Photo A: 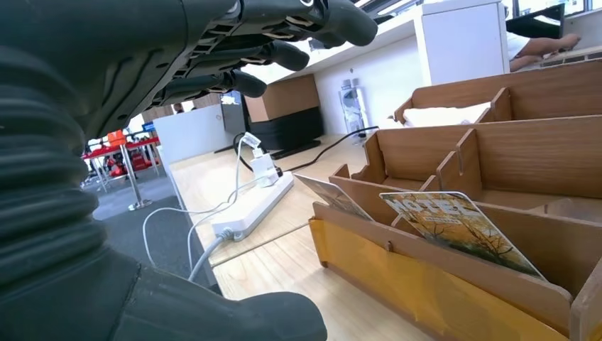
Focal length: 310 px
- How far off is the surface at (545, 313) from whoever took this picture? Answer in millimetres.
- 120 mm
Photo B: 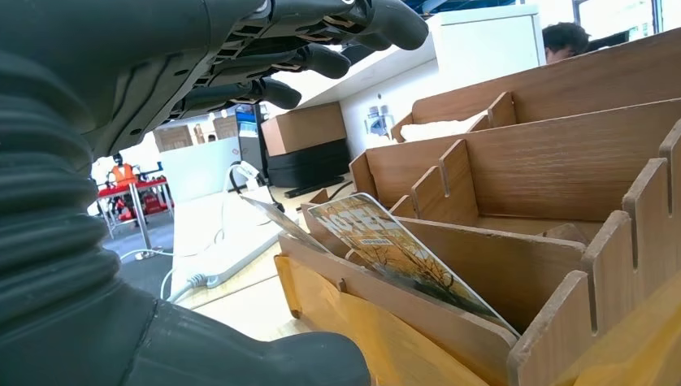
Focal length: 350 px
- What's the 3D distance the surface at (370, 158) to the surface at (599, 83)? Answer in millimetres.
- 152 mm
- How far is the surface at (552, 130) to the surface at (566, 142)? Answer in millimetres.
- 8 mm
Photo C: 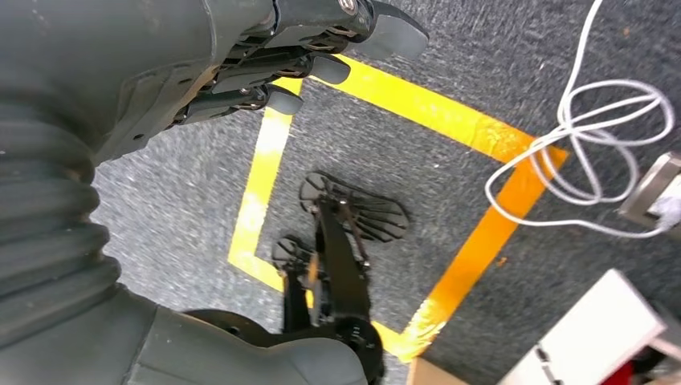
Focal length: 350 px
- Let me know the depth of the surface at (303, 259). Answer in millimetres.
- 500 mm
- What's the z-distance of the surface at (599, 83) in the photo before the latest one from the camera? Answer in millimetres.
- 178 mm
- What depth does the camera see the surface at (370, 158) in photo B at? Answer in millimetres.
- 280 mm
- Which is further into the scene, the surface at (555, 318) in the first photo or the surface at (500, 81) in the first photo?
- the surface at (500, 81) in the first photo
